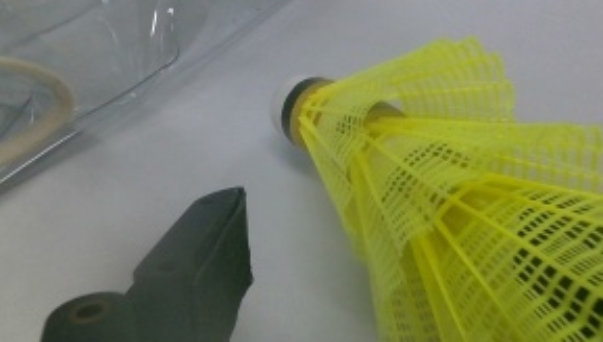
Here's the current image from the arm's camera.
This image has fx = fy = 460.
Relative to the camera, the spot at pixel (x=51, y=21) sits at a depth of 293 mm.
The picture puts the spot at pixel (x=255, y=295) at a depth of 139 mm.
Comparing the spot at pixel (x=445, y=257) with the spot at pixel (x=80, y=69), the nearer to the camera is the spot at pixel (x=445, y=257).
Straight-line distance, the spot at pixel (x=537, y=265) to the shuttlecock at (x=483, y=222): 12 mm.
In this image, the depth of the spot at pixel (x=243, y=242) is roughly 98 mm.
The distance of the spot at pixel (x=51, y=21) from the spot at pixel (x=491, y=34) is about 256 mm.
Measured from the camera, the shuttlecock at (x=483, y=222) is 80 mm away.
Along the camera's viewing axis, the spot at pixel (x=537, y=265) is 71 mm out.
